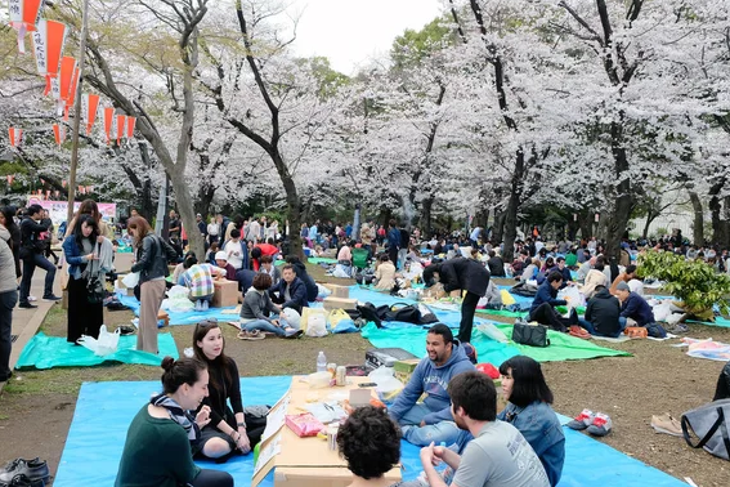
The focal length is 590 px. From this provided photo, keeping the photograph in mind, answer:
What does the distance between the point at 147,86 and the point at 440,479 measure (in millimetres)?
22498

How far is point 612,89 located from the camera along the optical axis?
1446cm

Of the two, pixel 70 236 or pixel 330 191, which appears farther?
pixel 330 191

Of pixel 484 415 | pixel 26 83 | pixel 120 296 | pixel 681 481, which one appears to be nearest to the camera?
pixel 484 415

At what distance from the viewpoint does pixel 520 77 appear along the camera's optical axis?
16.9 meters

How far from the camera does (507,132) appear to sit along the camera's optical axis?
18.8 meters

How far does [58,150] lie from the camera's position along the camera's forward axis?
25323mm

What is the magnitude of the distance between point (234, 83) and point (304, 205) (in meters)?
11.8

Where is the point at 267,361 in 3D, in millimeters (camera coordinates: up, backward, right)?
(-1376, -6879, -1142)

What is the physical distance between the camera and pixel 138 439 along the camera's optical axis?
7.98 ft

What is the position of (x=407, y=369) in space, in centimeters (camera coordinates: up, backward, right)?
(-111, -520, 38)

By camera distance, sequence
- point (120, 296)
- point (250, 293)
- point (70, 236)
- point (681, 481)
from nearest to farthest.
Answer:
point (681, 481) < point (70, 236) < point (250, 293) < point (120, 296)

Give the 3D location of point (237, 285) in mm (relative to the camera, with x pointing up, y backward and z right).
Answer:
(-727, -10238, -2215)

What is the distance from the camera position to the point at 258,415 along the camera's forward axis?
441cm

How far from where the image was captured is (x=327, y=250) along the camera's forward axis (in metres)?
24.5

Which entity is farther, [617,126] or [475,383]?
[617,126]

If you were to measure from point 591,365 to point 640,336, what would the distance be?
2199 mm

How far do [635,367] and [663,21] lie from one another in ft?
37.1

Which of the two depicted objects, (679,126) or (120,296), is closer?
(120,296)

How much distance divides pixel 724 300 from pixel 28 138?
1012 inches

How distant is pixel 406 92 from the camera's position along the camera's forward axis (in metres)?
25.8

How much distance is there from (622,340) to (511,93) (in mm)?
11570

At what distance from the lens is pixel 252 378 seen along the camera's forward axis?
6117mm
